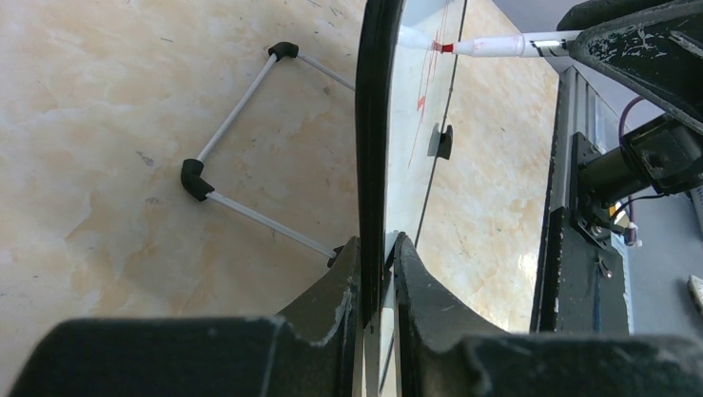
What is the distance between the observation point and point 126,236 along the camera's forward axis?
211mm

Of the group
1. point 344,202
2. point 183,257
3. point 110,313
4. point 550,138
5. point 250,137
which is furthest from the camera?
point 550,138

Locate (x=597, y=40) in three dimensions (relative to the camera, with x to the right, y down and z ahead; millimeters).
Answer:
(98, -63, 155)

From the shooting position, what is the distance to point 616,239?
1.687 feet

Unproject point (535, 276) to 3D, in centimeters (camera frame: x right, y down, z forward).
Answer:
(18.0, 7.7, 39.0)

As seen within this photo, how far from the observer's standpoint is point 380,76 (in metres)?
0.077

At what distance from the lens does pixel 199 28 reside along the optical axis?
0.292 m

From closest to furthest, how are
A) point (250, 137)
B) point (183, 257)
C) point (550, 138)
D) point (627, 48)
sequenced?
point (627, 48) < point (183, 257) < point (250, 137) < point (550, 138)

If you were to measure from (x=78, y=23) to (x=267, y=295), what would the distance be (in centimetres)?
19.2

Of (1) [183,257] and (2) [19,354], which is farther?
(1) [183,257]

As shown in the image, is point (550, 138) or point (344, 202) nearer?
point (344, 202)

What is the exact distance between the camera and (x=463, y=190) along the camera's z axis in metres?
0.383

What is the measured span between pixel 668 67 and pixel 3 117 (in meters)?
0.302

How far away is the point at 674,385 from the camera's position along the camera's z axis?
30 millimetres

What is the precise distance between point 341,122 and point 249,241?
0.132 m

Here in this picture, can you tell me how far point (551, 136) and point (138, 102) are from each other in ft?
1.671

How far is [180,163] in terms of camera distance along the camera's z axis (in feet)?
0.796

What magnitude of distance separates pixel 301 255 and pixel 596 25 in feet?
0.642

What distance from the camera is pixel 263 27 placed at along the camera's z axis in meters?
0.328

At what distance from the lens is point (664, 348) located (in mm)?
32

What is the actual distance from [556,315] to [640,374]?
1.299 feet

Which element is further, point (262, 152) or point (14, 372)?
point (262, 152)

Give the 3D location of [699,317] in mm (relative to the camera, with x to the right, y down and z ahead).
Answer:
(498, 171, 550)
